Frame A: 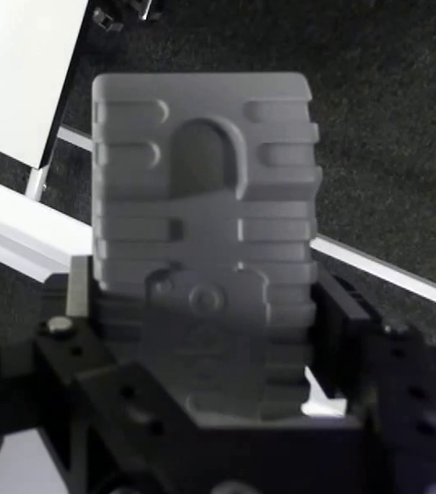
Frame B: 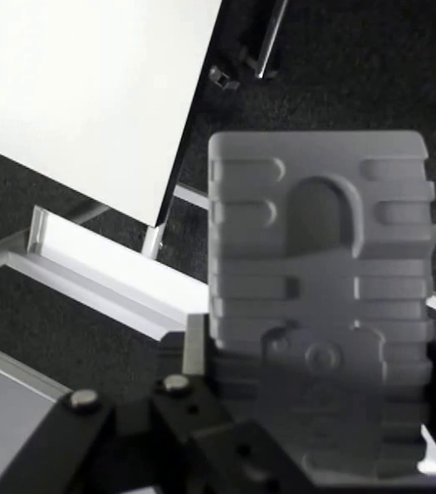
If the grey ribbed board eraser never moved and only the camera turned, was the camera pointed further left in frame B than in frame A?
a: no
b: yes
b: yes
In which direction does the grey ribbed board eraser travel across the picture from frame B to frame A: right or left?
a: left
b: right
a: left
